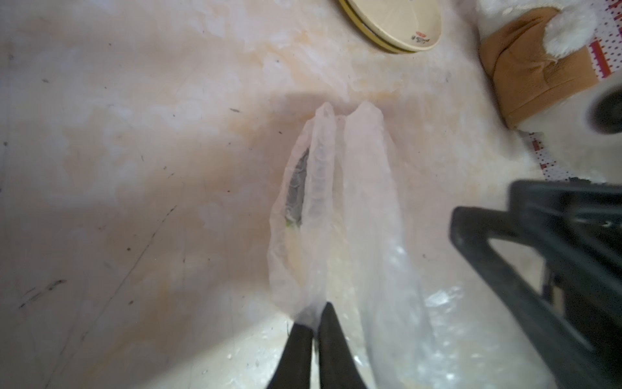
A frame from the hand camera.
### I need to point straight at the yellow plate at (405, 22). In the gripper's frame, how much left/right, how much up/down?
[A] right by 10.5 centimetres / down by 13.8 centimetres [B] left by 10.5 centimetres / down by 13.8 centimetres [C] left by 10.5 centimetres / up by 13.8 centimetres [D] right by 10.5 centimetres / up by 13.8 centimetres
[D]

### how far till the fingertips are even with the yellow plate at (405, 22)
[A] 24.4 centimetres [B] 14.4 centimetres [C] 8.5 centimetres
[A]

